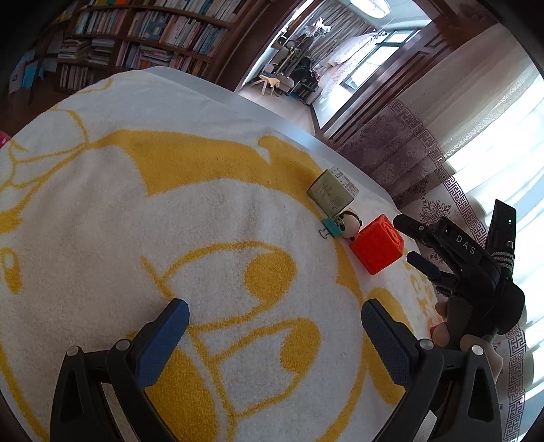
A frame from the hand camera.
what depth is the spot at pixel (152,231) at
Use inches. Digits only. 4.9
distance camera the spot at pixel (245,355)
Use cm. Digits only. 11.4
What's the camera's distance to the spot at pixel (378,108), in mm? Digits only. 897
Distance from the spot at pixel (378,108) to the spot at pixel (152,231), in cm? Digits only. 124.4
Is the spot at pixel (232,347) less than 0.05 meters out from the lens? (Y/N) N
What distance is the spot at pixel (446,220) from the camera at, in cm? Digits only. 13.2
